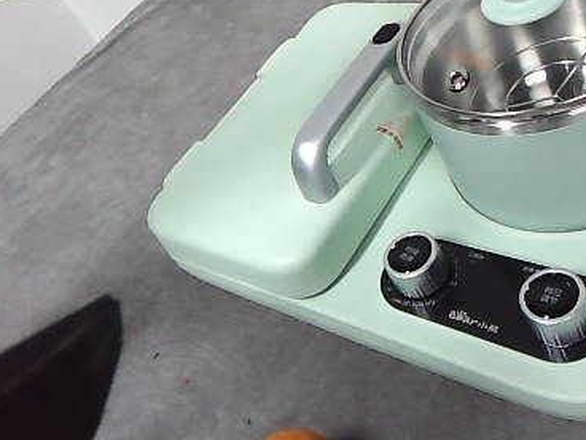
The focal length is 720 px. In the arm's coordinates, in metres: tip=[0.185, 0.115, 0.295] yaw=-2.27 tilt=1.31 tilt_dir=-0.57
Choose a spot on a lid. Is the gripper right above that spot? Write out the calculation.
Lid: pixel (559, 26)
Spot straight below the gripper: below the picture
Gap right in the picture: about 0.058 m
Gap up in the picture: about 0.259 m
Picture right, in the arm's axes = (cos(yaw), sin(yaw)) = (cos(-2.27), sin(-2.27)) = (-0.644, -0.765)
Picture up, in the arm's axes = (-sin(yaw), cos(yaw)) = (0.765, -0.644)
Move = gap right * picture right + gap up * picture up = 0.058 * (-0.644, -0.765) + 0.259 * (0.765, -0.644) = (0.161, -0.211) m
Goal = tip + move = (0.185, 0.115) + (0.161, -0.211) = (0.346, -0.096) m
Distance to move = sqrt(0.161^2 + (-0.211)^2) = 0.265 m
Lined up (within 0.02 m)? 0.265 >= 0.02, so no
